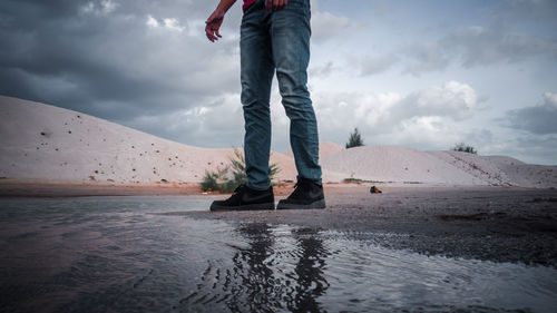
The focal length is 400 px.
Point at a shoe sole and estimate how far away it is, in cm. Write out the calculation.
Location: (244, 207)
Edges: (209, 208), (274, 206)
Span in the image = sqrt((274 - 209)**2 + (208 - 206)**2) = 65 px
True span ~ 26.2 cm
Distance = focal length * true span / span in the image = 400 * 26.2 / 65 = 161.2 cm
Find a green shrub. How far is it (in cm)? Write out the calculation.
Location: (234, 172)
Edges: (201, 183), (276, 164)
Span in the image = sqrt((276 - 201)**2 + (183 - 164)**2) = 77 px
True span ~ 95.3 cm
Distance = focal length * true span / span in the image = 400 * 95.3 / 77 = 495.1 cm
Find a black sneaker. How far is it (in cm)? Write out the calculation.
Location: (246, 199)
Edges: (211, 204), (273, 196)
Span in the image = sqrt((273 - 211)**2 + (204 - 196)**2) = 63 px
True span ~ 25.5 cm
Distance = focal length * true span / span in the image = 400 * 25.5 / 63 = 161.9 cm
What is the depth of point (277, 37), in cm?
153.6
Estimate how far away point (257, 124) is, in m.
1.67
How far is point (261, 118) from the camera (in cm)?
167.5
